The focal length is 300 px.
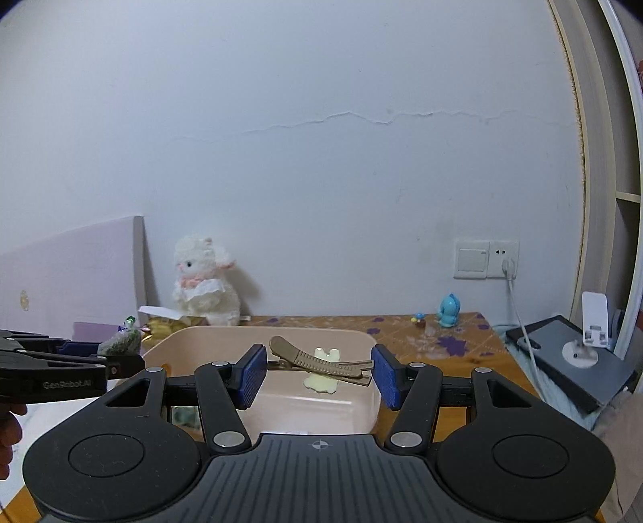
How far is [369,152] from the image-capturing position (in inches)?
23.86

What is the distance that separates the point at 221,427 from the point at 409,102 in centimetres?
69.2

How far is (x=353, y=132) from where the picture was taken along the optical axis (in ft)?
1.953

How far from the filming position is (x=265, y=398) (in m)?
0.435

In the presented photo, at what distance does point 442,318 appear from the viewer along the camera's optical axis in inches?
24.66

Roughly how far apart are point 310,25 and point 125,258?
29.92 inches

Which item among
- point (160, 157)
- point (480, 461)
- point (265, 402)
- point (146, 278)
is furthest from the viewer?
point (146, 278)

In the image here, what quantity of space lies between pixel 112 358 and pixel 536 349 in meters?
0.734

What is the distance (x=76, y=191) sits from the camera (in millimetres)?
730

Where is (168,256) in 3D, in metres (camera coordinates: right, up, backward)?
(-0.408, 0.073, -0.750)

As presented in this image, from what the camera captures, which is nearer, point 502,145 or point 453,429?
point 453,429

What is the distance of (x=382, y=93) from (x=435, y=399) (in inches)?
26.32

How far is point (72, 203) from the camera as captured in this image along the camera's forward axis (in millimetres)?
746

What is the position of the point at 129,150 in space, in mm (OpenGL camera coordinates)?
(-533, 375, -667)

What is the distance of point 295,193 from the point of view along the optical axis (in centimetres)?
65.7

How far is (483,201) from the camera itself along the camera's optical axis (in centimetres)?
59.9

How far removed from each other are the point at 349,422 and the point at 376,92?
640mm

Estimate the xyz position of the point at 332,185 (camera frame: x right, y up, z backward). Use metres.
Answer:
(0.030, 0.215, -0.639)

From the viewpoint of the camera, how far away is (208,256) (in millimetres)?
632

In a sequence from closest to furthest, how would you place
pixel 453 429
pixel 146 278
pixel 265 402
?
pixel 453 429 < pixel 265 402 < pixel 146 278

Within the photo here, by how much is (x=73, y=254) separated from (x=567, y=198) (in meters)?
1.450

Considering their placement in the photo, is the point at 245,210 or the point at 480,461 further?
the point at 245,210

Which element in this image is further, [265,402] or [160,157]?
[160,157]
